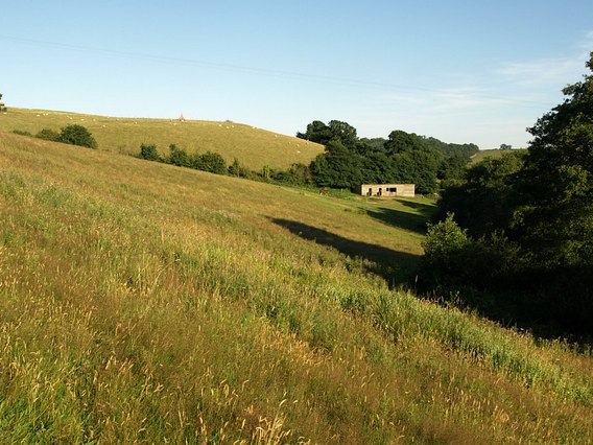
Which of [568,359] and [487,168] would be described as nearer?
[568,359]

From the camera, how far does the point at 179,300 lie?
556 cm

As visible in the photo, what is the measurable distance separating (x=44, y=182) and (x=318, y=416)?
53.9ft

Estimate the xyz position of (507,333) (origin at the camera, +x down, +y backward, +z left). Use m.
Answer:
(2.26, -9.14, -4.30)

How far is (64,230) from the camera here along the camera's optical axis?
8.13 meters

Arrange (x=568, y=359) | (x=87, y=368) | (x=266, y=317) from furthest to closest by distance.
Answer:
1. (x=568, y=359)
2. (x=266, y=317)
3. (x=87, y=368)

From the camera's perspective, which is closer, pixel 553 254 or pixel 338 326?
pixel 338 326

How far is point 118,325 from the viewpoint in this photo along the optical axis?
4006 mm

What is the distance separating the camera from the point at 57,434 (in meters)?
2.74

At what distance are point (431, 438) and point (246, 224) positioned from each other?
92.2ft

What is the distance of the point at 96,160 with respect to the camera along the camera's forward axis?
1914 inches

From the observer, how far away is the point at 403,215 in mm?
77675

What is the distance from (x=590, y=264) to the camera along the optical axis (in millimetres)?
18441

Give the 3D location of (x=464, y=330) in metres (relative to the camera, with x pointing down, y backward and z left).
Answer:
(1.74, -7.22, -2.69)

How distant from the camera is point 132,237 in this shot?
9449 millimetres

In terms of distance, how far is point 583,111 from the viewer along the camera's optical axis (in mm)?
25162

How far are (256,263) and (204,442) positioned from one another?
759cm

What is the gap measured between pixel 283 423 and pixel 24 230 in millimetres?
6329

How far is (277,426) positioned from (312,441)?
372 mm

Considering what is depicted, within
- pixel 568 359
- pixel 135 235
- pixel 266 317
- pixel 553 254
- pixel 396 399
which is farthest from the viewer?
pixel 553 254

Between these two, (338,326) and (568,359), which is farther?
(568,359)

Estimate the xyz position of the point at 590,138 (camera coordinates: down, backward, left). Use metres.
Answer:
(-4.37, -23.53, -15.28)

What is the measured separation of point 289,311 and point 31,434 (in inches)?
150
